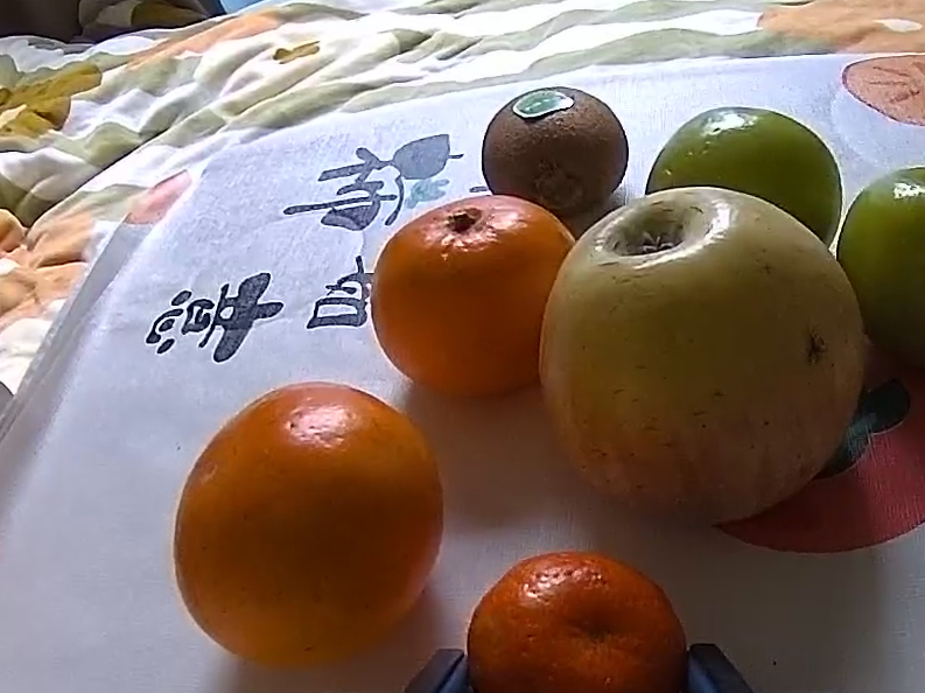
Which direction on screen, down or up, brings the kiwi to the big yellowish apple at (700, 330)?
[A] down
[B] up

[A]

The big yellowish apple: which way does the kiwi have to move to get there, right or left?
[A] right
[B] left

[A]

Does the big yellowish apple span less than 38mm in width?
[A] Yes
[B] No

[B]

With respect to the big yellowish apple, where is the kiwi in depth from the camera: closer or farther?
[A] closer
[B] farther

[B]

